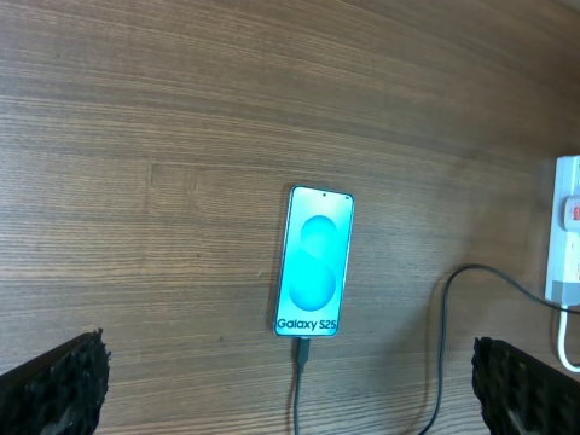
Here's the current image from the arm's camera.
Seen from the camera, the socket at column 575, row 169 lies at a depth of 52.9 cm.
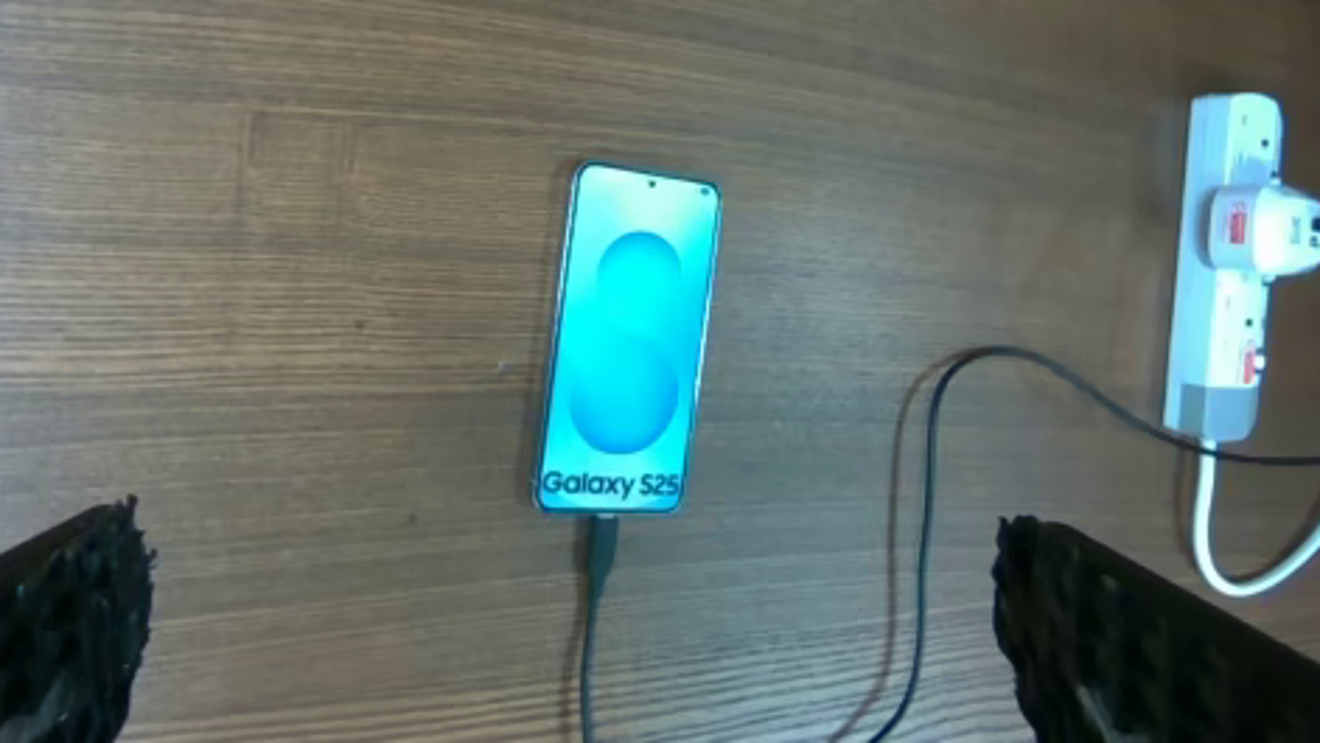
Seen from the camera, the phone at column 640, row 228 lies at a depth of 38.8 cm.
